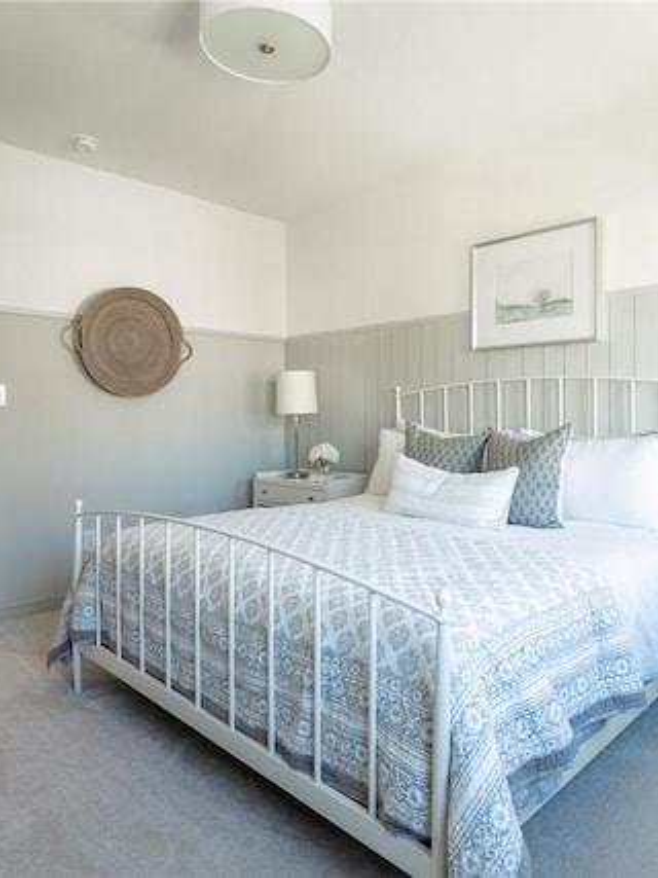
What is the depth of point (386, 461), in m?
3.44
